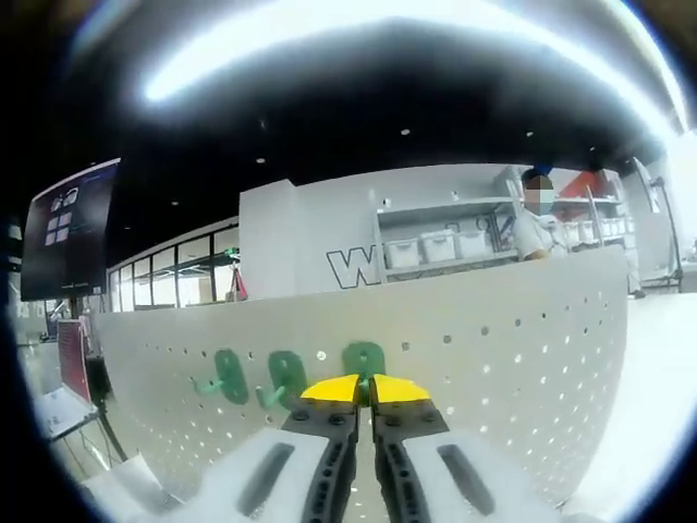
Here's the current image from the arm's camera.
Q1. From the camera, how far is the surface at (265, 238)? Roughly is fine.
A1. 264 cm

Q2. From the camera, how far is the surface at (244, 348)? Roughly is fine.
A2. 14 cm

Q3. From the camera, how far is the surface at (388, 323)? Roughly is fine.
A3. 13 cm

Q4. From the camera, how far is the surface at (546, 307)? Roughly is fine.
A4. 12 cm

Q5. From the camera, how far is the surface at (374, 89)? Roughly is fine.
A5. 157 cm

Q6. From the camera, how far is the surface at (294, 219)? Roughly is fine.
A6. 270 cm

